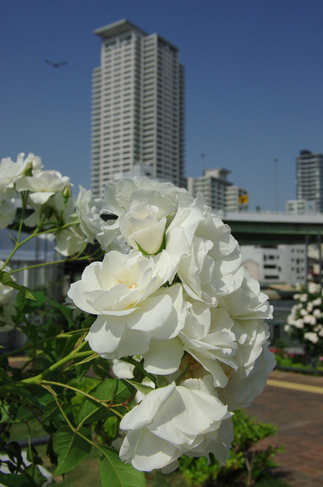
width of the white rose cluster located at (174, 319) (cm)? 15.3 centimetres
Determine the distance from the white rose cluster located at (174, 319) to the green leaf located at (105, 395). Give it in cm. 14.4 centimetres
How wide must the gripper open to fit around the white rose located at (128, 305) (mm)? 89 millimetres
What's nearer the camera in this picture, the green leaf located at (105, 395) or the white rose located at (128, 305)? the white rose
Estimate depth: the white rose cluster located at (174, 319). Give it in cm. 55.1 centimetres
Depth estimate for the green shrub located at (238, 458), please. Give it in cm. 267.1 centimetres
